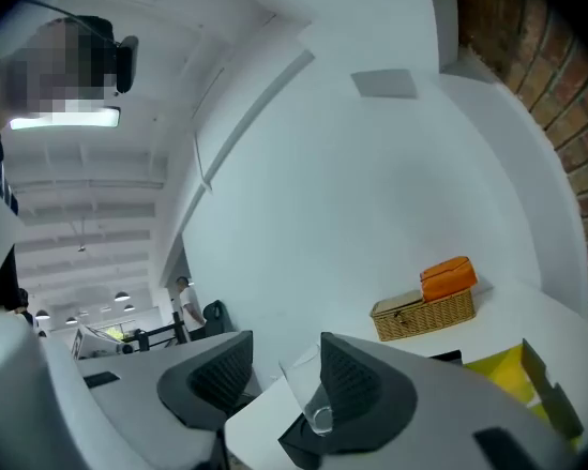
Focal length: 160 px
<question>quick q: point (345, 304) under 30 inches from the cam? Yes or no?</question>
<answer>Yes</answer>
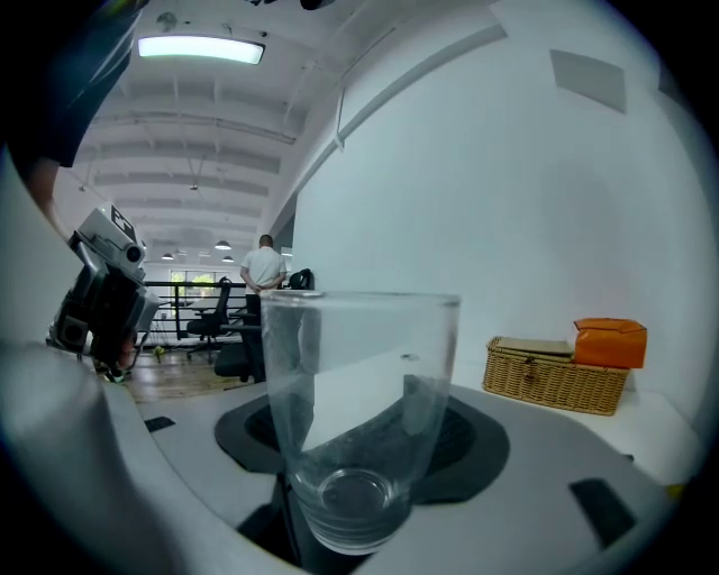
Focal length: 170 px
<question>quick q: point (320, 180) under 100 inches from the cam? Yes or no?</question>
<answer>Yes</answer>
